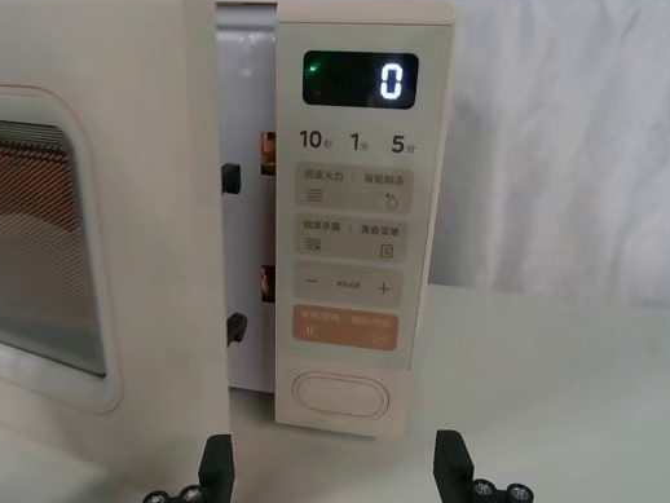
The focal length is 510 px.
Q1. please estimate depth for the orange key at (x=343, y=326)
I need it in centimeters. Roughly is fine. Write numbers in words.
A1. Twenty-eight centimetres.

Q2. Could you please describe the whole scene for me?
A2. A cream-coloured microwave with its door open stands on a pale surface, with whitish fabric hanging behind it. Its front has a lit display, several rows of buttons and Chinese labels. The dark tips of a gripper show at the bottom edge of the photo.

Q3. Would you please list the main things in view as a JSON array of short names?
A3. ["microwave", "open microwave door", "control panel", "digital display", "buttons", "pale surface", "whitish fabric", "gripper fingers"]

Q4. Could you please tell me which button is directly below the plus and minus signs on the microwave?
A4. The wide orange button

Q5. Does pixel (x=576, y=124) lie beyond 110 centimetres of the camera?
A5. Nope.

Q6. Find out if the control panel at (x=356, y=224) is farther than 40 centimetres from the camera
A6. Nope.

Q7. For this image, determine the depth of pixel (x=418, y=409). I need it in centimeters. Roughly is fine. Write numbers in words.
A7. Thirty-six centimetres.

